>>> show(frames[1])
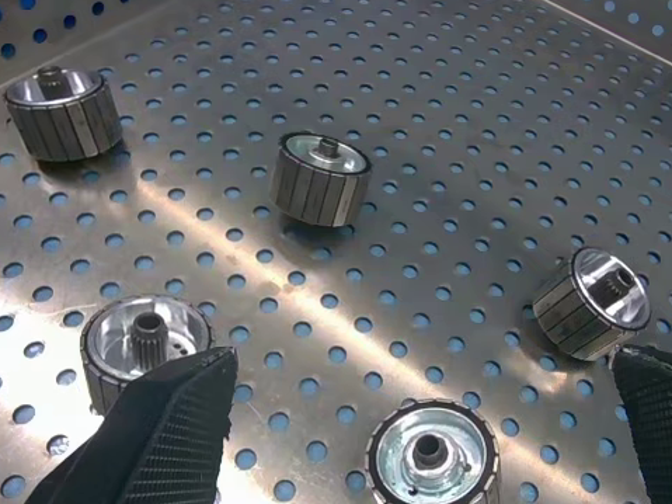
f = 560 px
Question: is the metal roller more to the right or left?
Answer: Left.

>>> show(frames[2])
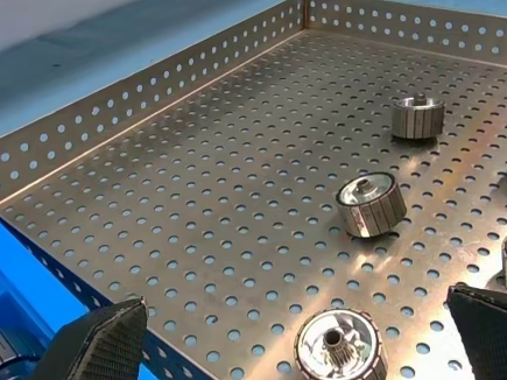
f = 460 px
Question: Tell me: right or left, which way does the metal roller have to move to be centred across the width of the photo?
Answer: Left.

